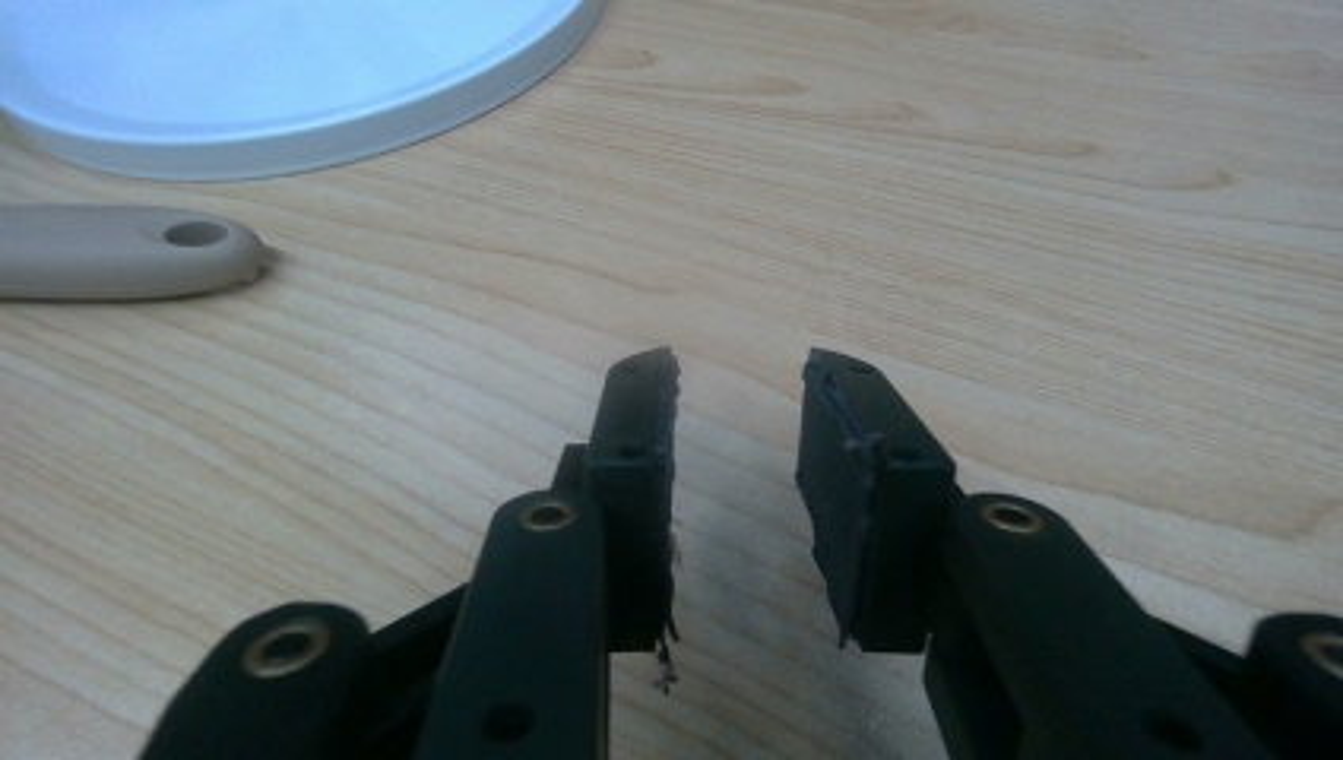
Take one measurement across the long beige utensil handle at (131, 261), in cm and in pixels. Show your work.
Real span ≈ 2.2 cm
Endpoints: (131, 207), (131, 299)
Span in the image = 299 - 207 = 92 px
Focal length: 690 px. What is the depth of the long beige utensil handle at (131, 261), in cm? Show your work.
Distance from the camera = focal length · real span / span in the image = 690 · 2.2 / 92 = 16.5 cm
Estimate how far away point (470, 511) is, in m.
0.129
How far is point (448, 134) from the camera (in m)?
0.202
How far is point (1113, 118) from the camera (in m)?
0.198
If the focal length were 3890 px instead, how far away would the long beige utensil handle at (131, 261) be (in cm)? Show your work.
Distance from the camera = focal length · real span / span in the image = 3890 · 2.2 / 92 = 93.0 cm
